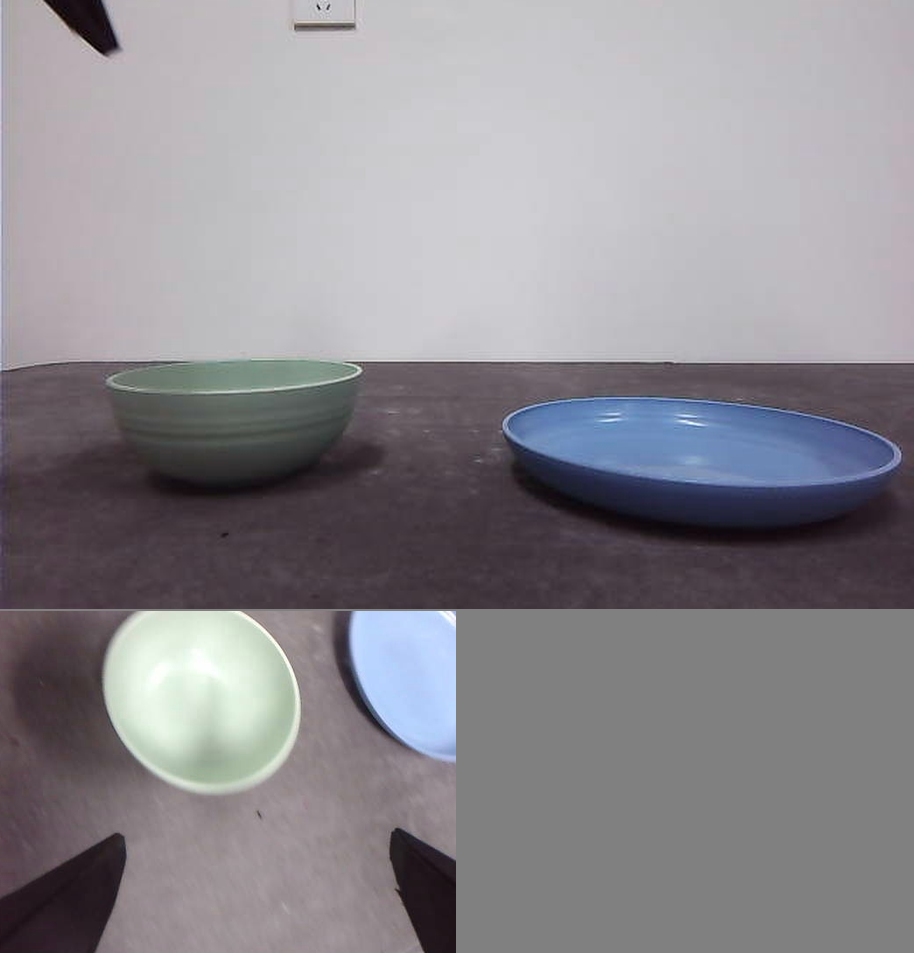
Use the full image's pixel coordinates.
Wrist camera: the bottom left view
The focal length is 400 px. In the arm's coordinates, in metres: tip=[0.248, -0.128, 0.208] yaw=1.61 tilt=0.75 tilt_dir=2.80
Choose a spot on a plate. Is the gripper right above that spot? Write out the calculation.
Plate: pixel (430, 663)
Spot straight below the gripper: (177, 867)
Gap right in the picture ≈ 0.256 m
Gap up in the picture ≈ 0.210 m
Picture right, in the arm's axes = (cos(yaw), sin(yaw)) = (cos(1.61), sin(1.61)) = (-0.039, 0.999)
Picture up, in the arm's axes = (-sin(yaw), cos(yaw)) = (-0.999, -0.039)
Move = gap right × picture right + gap up × picture up = 0.256 × (-0.039, 0.999) + 0.210 × (-0.999, -0.039) = (-0.220, 0.248) m
Target = tip + move = (0.248, -0.128) + (-0.220, 0.248) = (0.028, 0.120) m
Length of the move = √((-0.220)² + 0.248²) = 0.332 m
Lined up (within 0.02 m)? 0.332 ≥ 0.02, so no
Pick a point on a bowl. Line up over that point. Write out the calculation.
Bowl: pixel (202, 694)
Spot straight below the gripper: (177, 867)
Gap right in the picture ≈ 0.009 m
Gap up in the picture ≈ 0.132 m
Picture right, in the arm's axes = (cos(yaw), sin(yaw)) = (cos(1.61), sin(1.61)) = (-0.039, 0.999)
Picture up, in the arm's axes = (-sin(yaw), cos(yaw)) = (-0.999, -0.039)
Move = gap right × picture right + gap up × picture up = 0.009 × (-0.039, 0.999) + 0.132 × (-0.999, -0.039) = (-0.132, 0.004) m
Target = tip + move = (0.248, -0.128) + (-0.132, 0.004) = (0.116, -0.124) m
Length of the move = √((-0.132)² + 0.004²) = 0.132 m
Already lined up (within 0.02 m)? 0.132 ≥ 0.02, so no
